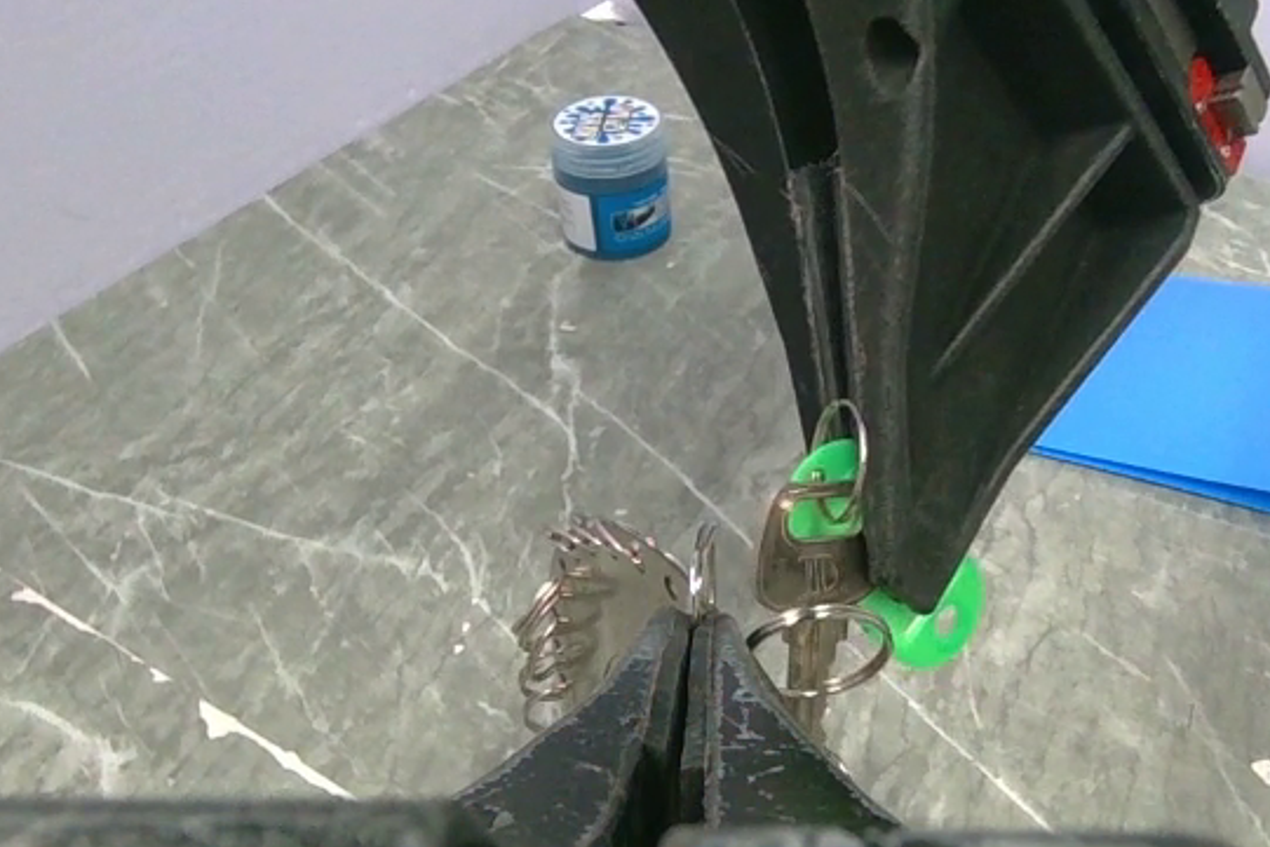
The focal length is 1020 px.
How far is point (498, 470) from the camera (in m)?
0.471
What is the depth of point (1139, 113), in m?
0.148
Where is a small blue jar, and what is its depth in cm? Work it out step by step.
Position in the image: (606, 160)
Edge pixels: (605, 96), (615, 260)
Size in the image = √((615 − 605)² + (260 − 96)²) = 164 px
Actual size ≈ 9.0 cm
Distance from the camera = focal length × actual size / size in the image = 1020 × 9.0 / 164 = 56.0 cm
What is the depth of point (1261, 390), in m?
0.481
